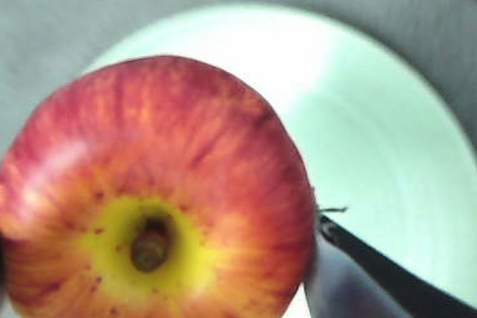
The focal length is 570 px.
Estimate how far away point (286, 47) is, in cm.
26.2
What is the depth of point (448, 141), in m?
0.23
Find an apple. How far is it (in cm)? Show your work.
Position in the image: (152, 200)
Edges: (2, 250), (312, 189)
Size in pixels = √((312 − 2)² + (250 − 189)²) = 316 px
True size ≈ 6.2 cm
Depth = focal length × true size / size in pixels = 570 × 6.2 / 316 = 11.2 cm
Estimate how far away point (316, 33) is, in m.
0.25
